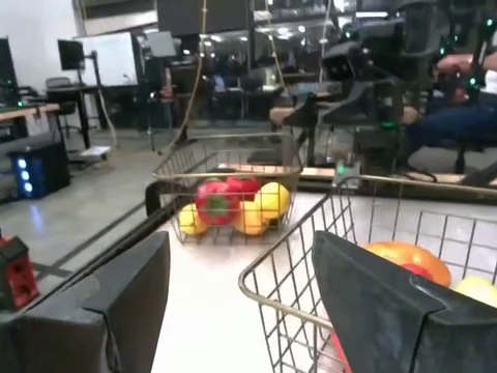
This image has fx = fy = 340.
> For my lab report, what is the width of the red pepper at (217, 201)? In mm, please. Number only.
64
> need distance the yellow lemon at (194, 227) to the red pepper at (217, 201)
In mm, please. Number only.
66
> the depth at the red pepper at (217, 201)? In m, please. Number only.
0.495
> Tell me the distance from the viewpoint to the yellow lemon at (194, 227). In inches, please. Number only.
20.8
